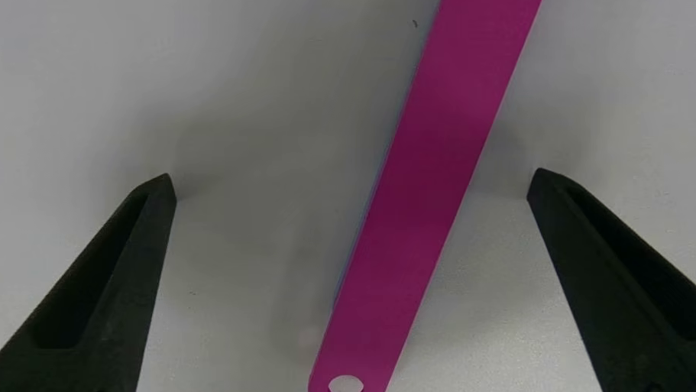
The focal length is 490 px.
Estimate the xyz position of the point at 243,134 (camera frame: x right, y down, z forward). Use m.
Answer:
(-0.027, -0.016, 0.124)

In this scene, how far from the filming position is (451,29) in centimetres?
11.4

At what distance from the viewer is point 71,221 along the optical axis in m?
0.128

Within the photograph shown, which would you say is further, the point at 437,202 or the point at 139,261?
the point at 437,202

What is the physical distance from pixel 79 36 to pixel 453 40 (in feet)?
0.295

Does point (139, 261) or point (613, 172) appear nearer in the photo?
point (139, 261)

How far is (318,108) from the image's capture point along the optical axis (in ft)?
0.403

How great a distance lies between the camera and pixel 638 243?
0.095 m

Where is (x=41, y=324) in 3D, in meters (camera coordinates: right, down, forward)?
(-0.050, 0.021, 0.076)

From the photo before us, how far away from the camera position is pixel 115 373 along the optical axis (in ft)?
0.263

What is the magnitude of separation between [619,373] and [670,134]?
0.220ft

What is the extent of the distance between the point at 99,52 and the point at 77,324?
0.234ft

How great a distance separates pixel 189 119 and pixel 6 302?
7.7cm

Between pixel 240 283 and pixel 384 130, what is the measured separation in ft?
0.185

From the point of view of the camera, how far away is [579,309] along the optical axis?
10.3 centimetres

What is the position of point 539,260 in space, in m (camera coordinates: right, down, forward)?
(0.051, 0.017, 0.133)

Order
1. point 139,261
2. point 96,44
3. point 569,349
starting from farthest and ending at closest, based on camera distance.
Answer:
point 569,349 > point 96,44 > point 139,261

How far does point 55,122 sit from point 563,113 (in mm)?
128

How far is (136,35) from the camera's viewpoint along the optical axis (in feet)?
0.387

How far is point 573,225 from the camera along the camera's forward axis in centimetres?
10.3

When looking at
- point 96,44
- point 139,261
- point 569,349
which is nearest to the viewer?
point 139,261

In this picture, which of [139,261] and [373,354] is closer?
[139,261]

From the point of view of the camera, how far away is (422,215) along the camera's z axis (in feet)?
0.408
